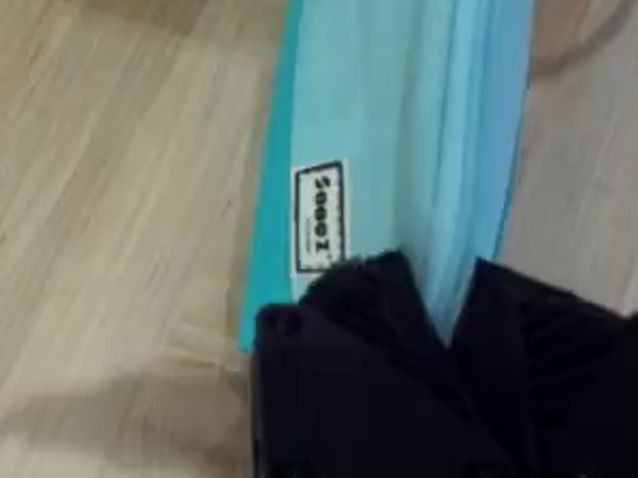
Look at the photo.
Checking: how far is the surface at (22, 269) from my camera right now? Somewhere near 271 millimeters.
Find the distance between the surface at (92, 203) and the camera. Around 278 millimeters.
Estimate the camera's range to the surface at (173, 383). Looks like 263 millimeters.
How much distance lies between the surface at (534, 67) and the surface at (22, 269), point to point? Around 204 millimeters, point to point.
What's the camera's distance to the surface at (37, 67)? It's 292 millimeters away.
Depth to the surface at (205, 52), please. 297 millimeters.
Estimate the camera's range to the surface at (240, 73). 295 millimeters, roughly.
